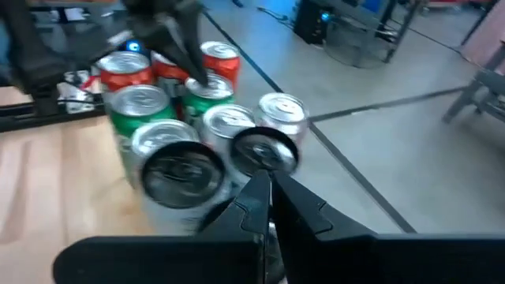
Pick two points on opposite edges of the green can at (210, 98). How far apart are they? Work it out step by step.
Real span ≈ 5.7 cm
Edges: (183, 103), (233, 94)
Apparent span = √((233 - 183)² + (103 - 94)²) = 51 px
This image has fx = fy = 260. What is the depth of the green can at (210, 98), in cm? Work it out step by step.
Depth = focal length × real span / apparent span = 260 × 5.7 / 51 = 29.1 cm
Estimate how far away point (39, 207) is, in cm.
43.5
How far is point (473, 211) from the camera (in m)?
1.646
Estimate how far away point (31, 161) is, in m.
0.502
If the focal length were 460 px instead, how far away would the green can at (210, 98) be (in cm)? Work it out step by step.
Depth = focal length × real span / apparent span = 460 × 5.7 / 51 = 51.4 cm
